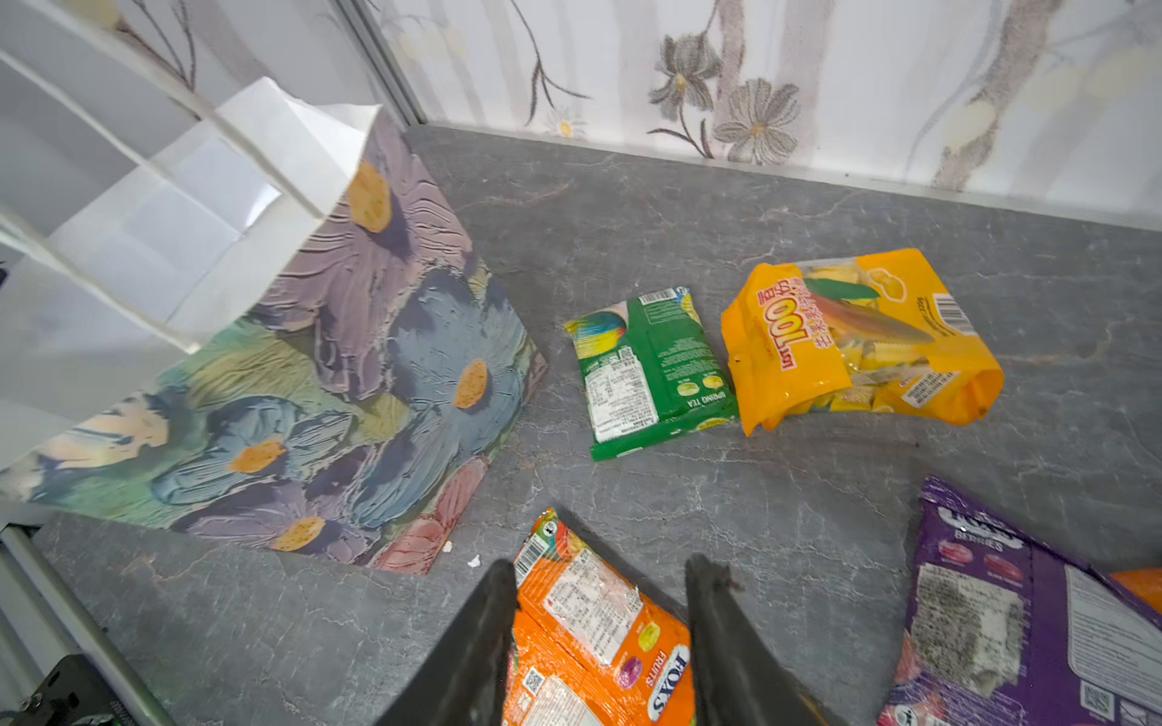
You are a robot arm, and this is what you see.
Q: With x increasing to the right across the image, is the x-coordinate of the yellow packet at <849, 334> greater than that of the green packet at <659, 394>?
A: yes
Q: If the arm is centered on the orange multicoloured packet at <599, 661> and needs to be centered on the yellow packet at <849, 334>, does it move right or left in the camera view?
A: right
